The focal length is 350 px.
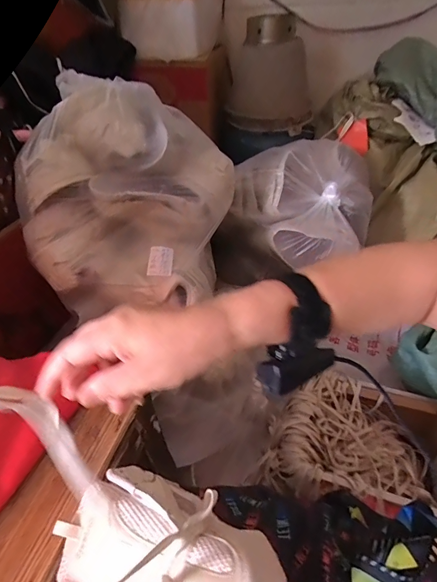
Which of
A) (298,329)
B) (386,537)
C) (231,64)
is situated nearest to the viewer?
(298,329)

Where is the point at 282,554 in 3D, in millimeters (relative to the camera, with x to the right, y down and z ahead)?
(61, 249, 334)

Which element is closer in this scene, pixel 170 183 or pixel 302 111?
pixel 170 183

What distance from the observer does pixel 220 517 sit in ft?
1.154

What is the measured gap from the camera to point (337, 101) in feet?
3.235

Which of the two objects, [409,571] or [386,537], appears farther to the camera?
[386,537]

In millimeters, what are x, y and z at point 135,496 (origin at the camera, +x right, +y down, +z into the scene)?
(-76, 190, 326)

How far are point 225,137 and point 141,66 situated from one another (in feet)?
0.979

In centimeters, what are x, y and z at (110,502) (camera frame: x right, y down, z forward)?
(-9.9, 19.4, 32.4)

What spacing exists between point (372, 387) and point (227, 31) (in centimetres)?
110.2

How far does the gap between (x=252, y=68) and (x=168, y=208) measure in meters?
0.675

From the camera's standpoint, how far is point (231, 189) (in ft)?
2.183

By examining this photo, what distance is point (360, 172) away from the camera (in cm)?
88.2

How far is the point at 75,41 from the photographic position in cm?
92.1

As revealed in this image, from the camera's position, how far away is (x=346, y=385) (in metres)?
0.801

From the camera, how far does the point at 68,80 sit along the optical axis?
0.553 meters

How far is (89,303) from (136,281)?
0.107 m

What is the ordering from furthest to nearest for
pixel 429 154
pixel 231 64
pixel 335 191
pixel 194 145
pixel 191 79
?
pixel 231 64 → pixel 429 154 → pixel 191 79 → pixel 335 191 → pixel 194 145

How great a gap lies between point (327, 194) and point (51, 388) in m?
0.668

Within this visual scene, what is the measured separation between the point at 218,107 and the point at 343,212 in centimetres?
51.9

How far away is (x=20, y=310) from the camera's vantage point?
0.780 m

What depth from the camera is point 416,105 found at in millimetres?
944

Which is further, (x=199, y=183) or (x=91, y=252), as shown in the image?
(x=199, y=183)
